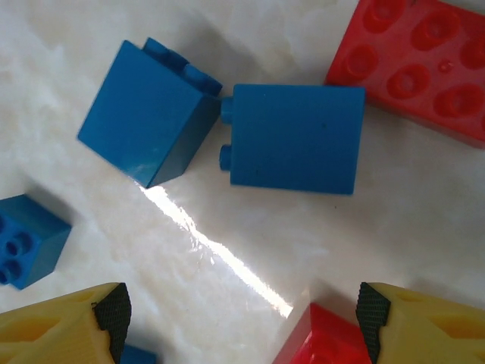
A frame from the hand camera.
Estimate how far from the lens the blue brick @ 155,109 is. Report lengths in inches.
Approx. 3.8 in.
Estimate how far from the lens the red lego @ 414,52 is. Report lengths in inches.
Approx. 3.5 in.
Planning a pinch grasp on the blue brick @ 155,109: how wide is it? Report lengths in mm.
Approx. 41 mm.
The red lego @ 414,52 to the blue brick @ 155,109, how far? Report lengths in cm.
Approx. 8.2 cm.
